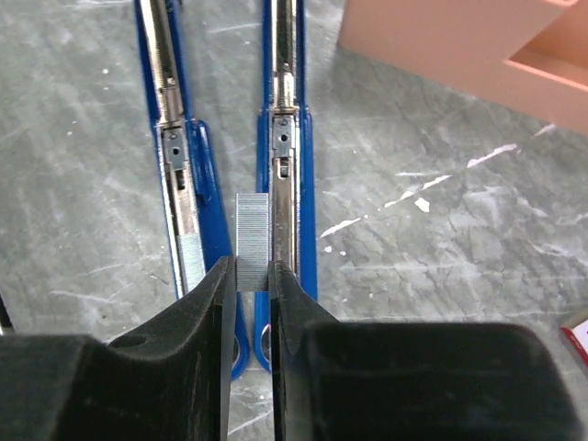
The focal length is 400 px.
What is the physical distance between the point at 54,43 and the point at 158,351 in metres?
0.255

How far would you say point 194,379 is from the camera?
61 millimetres

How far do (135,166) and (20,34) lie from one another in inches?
4.55

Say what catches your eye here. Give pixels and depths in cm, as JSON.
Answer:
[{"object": "stapler", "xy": [284, 138], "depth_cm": 21.3}]

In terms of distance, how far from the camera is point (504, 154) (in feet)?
0.773

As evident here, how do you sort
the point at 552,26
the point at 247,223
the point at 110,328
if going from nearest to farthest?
the point at 247,223
the point at 552,26
the point at 110,328

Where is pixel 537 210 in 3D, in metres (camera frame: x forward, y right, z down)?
(0.234, 0.138, -0.006)

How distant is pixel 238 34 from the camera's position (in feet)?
0.785

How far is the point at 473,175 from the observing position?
23.5 centimetres

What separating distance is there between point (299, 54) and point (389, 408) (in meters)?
0.219

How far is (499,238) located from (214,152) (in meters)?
0.172

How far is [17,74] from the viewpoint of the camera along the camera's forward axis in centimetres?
23.9

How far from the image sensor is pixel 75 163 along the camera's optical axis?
0.236m

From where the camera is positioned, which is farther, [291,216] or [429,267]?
[429,267]

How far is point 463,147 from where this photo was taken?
0.236m

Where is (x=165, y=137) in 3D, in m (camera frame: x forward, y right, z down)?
(0.210, -0.069, -0.045)

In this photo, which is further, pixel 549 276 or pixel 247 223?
pixel 549 276

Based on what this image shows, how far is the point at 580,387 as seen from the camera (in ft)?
0.755
